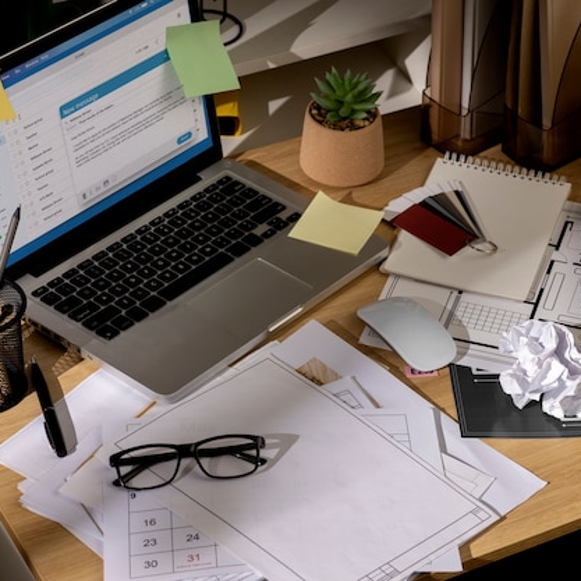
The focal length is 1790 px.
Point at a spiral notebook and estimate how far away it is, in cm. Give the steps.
Position in the image: (500, 220)
Edge pixels: (389, 273), (566, 180)
Size in the image = √((566 - 389)² + (273 - 180)²) = 200 px
True size ≈ 20.6 cm
Distance from the camera = focal length × true size / size in the image = 1790 × 20.6 / 200 = 184.4 cm
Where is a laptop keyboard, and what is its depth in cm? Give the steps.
Position in the image: (166, 257)
Edge pixels: (60, 312), (277, 201)
Size in the image = √((277 - 60)² + (312 - 201)²) = 244 px
True size ≈ 24.1 cm
Distance from the camera = focal length × true size / size in the image = 1790 × 24.1 / 244 = 176.8 cm
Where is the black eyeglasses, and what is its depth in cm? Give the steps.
Position in the image: (204, 453)
Edge pixels: (113, 467), (264, 446)
Size in the image = √((264 - 113)² + (467 - 446)²) = 152 px
True size ≈ 13.6 cm
Distance from the camera = focal length × true size / size in the image = 1790 × 13.6 / 152 = 160.2 cm
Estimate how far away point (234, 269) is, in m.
1.77
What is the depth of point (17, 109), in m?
1.64
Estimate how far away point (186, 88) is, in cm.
174.7
